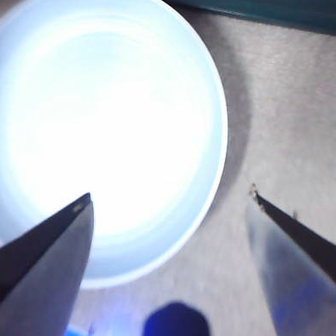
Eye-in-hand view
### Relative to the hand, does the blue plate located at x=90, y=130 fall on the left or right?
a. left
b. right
a

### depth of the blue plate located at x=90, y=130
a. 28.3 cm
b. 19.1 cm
a

